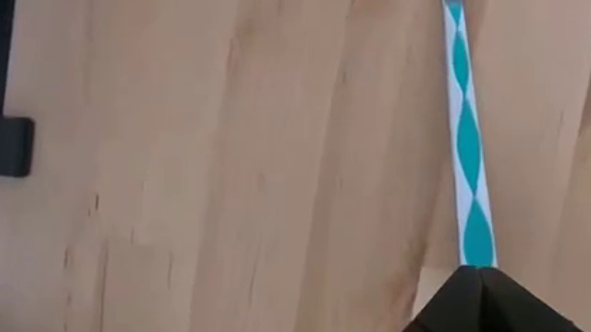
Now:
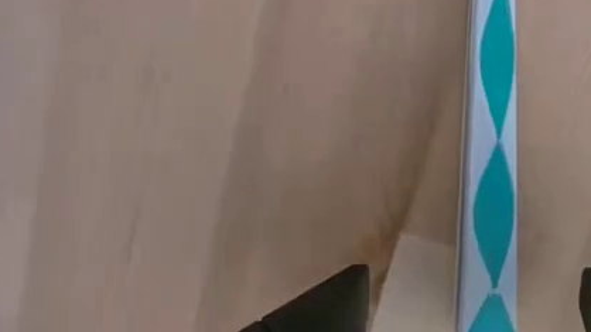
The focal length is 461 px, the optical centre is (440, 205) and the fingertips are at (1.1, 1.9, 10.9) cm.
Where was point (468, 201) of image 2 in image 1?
[459, 237]
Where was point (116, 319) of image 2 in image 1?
out of view
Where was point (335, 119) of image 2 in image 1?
[373, 196]
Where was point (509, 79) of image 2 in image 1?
[478, 157]
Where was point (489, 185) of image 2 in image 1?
[473, 226]
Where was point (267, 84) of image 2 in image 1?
[331, 176]
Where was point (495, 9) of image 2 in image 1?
[463, 117]
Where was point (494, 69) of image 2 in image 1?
[466, 154]
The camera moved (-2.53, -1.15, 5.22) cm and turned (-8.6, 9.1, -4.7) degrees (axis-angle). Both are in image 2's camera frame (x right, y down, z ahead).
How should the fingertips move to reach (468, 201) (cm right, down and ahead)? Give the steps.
Match in image 1: (459, 237)
Lens distortion: small
Corrected for the turn = (459, 237) rotated by (8.6, -9.1, 4.7) degrees = (386, 166)
Shift in x = 386 - 468 = -82 px
Pixels from centre = 386 - 440 = -54 px
Depth = (focal length × move right - pixels from centre × move ahead) / shift = (461 × (-2.53) - (-54) × 5.22) / (-82) = (-1166.33 - (-281.88)) / (-82) = -884.45 / (-82) = 10.8 cm
Right of the camera = (x - centre x) × depth / focal length = (468 - 440) × 10.8 / 461 = 0.7 cm
Down from the camera = (y - centre y) × depth / focal length = (201 - 205) × 10.8 / 461 = -0.1 cm
From the fingertips = (right, down, depth) - fingertips = (0.7, -0.1, 10.8) - (1.1, 1.9, 10.9) = (-0.4, -2.0, -0.1) cm
If I closed now, would that point be between the fingertips? no
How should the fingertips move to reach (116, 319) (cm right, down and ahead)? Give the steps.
Match in image 1: out of view, so can't triangulate
Estimated depth ≈ 12.1 cm
Right of the camera = (x - centre x) × depth / focal length = (116 - 440) × 12.1 / 461 = -8.5 cm
Down from the camera = (y - centre y) × depth / focal length = (319 - 205) × 12.1 / 461 = 3.0 cm
From the fingertips = (right, down, depth) - fingertips = (-8.5, 3.0, 12.1) - (1.1, 1.9, 10.9) = (-9.6, 1.1, 1.2) cm
If I closed now, would that point be between the fingertips? no
